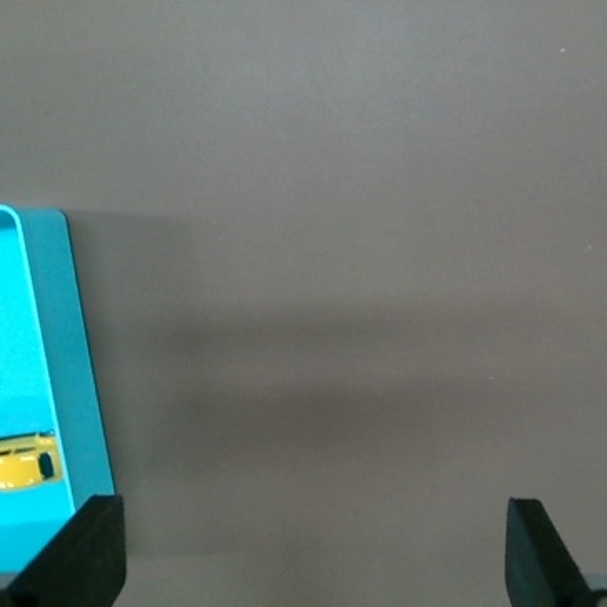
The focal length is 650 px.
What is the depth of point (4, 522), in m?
0.63
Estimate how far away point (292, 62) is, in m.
0.57
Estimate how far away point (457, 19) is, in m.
0.57
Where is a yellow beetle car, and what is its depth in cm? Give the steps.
Location: (12, 461)
Endpoints: (8, 437), (14, 490)
Apparent size = sqrt((14 - 8)^2 + (490 - 437)^2) = 53 px
True size ≈ 4.8 cm
Depth = focal length * true size / apparent size = 650 * 4.8 / 53 = 58.9 cm
